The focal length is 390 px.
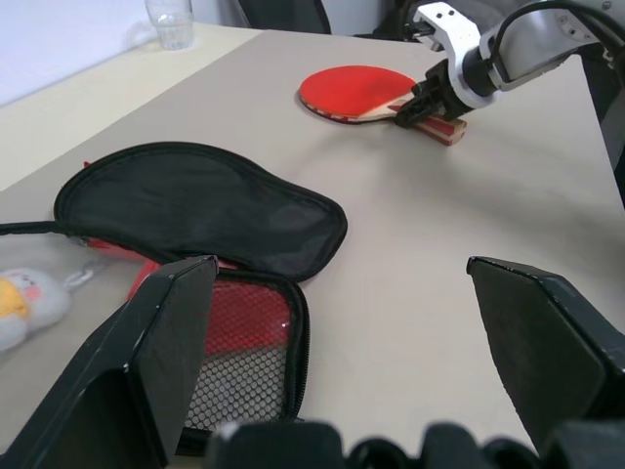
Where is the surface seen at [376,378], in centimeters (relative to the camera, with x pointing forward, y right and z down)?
(23.6, 3.9, 8.7)

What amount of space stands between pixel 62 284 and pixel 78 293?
0.013 metres

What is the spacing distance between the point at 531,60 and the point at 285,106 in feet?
0.957

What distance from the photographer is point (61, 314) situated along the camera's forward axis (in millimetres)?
260

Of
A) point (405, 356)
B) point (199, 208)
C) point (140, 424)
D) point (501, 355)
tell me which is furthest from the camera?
point (199, 208)

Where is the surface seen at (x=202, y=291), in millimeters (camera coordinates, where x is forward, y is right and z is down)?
(91, -26, 13)

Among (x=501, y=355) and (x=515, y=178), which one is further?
(x=515, y=178)

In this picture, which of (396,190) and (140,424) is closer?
(140,424)

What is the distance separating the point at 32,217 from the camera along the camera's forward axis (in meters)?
0.343

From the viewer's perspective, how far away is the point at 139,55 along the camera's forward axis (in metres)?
0.678

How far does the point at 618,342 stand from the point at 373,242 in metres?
0.263

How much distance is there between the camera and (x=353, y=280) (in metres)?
0.293

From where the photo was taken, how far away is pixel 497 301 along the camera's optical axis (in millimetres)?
90

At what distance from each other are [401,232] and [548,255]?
11.8cm

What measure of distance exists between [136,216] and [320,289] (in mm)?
174

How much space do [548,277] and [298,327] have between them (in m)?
0.190

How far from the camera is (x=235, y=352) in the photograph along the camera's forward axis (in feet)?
0.785

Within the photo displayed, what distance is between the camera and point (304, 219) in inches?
13.36

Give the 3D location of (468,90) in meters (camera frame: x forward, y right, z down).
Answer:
(0.372, 0.152, -0.143)

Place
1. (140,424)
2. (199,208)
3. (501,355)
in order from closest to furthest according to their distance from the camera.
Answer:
(140,424) → (501,355) → (199,208)

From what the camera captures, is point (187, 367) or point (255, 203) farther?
point (255, 203)

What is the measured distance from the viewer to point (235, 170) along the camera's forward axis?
1.279ft

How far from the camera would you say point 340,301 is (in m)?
0.278
